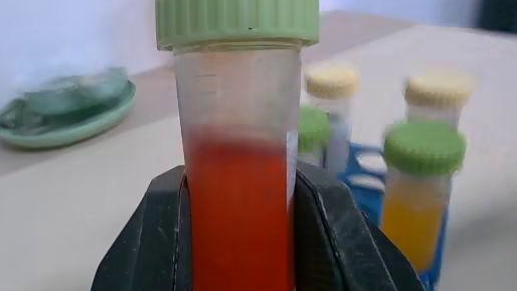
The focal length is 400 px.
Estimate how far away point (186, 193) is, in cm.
8.5
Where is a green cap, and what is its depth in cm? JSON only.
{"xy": [252, 4], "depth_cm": 6.9}
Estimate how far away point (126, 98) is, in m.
0.550
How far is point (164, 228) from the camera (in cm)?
7.0
